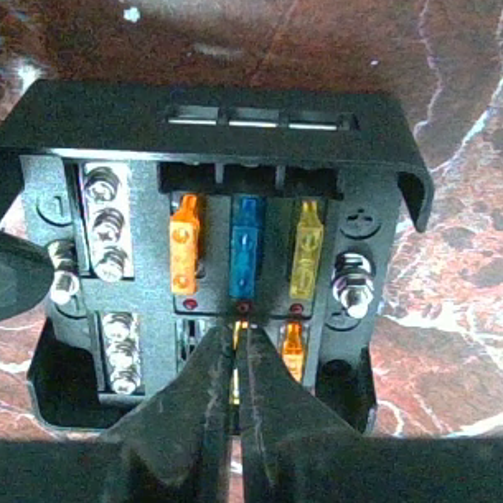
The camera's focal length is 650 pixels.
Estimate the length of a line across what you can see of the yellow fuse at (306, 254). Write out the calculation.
Physical span ~ 2.1 cm
Edges: (302, 297), (313, 202)
Span in the image = sqrt((313 - 302)**2 + (297 - 202)**2) = 96 px
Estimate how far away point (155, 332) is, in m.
0.155
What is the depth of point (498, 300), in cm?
17.9
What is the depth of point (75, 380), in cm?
17.5
